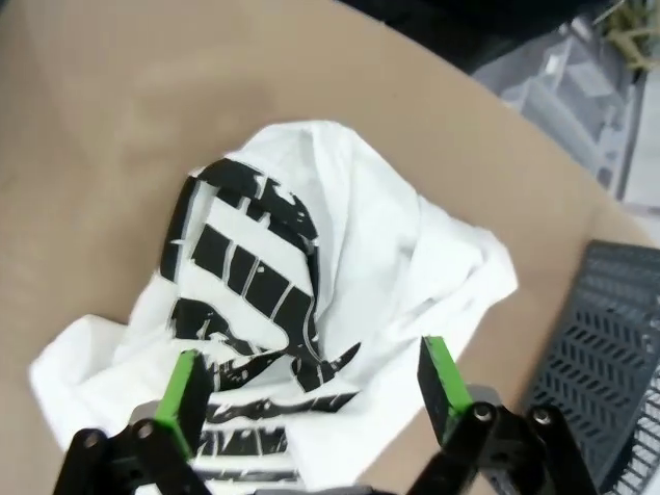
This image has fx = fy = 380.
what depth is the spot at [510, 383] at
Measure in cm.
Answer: 31.7
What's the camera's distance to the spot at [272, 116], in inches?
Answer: 8.8
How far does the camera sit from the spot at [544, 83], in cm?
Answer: 118.7
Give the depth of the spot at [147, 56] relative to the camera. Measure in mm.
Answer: 196
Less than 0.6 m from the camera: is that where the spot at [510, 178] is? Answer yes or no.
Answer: Yes
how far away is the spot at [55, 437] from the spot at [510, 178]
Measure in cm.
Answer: 41.8
